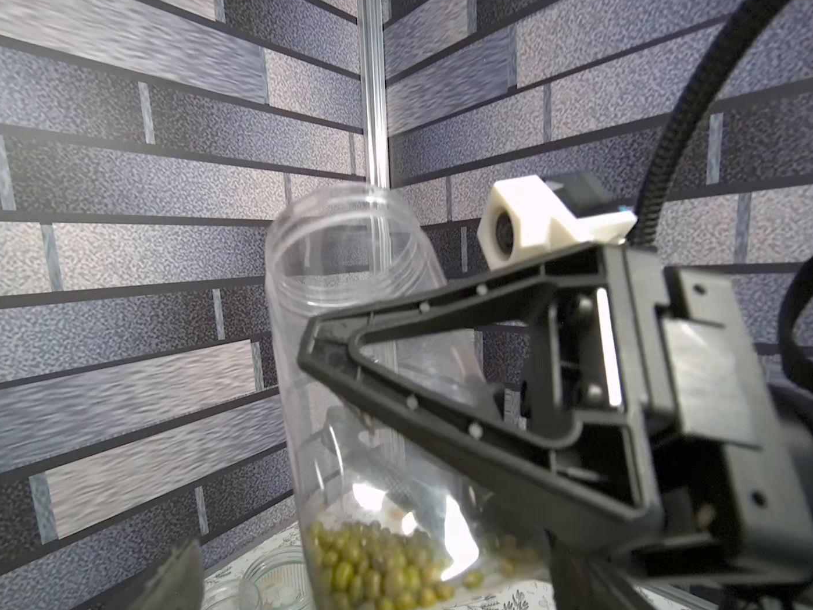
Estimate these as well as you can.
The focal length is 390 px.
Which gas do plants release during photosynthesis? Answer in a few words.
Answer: They release oxygen.
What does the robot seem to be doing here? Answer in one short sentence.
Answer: It seems to be lifting or tilting a clear jar of green beans, perhaps to pour them.
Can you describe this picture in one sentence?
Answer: A black robotic gripper holds a clear plastic jar with small green beans in it, in a corner with grey brick-patterned walls.
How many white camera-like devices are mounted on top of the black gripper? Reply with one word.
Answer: One
Give the depth of the mung beans at 375,571 relative to the camera. Answer in a sentence.
Answer: The distance between the lens and the mung beans at 375,571 is 8.3 centimetres.
